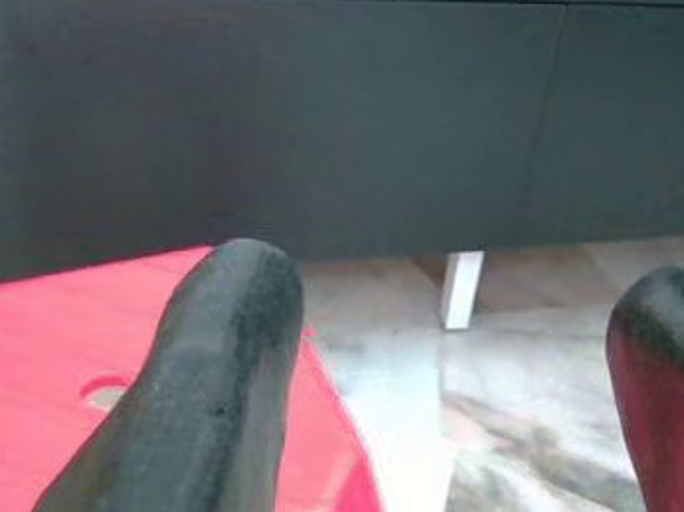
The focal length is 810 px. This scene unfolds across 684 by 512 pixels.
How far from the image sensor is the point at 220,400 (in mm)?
68

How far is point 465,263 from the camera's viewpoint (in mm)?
1108

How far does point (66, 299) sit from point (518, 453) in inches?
26.11

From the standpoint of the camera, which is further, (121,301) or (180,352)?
(121,301)

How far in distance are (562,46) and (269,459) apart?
83.8 centimetres

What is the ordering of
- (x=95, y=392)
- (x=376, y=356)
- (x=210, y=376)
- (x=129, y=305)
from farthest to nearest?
(x=376, y=356) → (x=129, y=305) → (x=95, y=392) → (x=210, y=376)

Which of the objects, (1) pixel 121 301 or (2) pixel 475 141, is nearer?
(1) pixel 121 301

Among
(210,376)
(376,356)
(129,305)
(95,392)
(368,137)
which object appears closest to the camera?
(210,376)

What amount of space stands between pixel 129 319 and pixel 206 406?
49.4 cm

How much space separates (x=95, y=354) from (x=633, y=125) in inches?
26.61

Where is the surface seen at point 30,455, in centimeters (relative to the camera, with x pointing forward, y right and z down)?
(45.0, -17.0, 10.9)

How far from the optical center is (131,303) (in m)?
0.555

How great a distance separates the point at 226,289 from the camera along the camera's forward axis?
0.089m

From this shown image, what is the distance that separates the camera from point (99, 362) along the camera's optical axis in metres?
0.511

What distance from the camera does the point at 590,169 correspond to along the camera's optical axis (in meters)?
0.950

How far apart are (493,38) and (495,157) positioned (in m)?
0.141

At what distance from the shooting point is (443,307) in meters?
1.182

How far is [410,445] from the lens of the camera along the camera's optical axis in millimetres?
1020

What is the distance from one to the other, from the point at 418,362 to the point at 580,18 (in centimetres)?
52.4

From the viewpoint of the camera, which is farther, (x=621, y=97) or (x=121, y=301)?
(x=621, y=97)

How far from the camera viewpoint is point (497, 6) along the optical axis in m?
0.814

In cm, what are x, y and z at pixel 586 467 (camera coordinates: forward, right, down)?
(101.0, 31.3, 27.2)

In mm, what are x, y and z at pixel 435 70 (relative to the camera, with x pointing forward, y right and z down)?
(843, 98, -195)
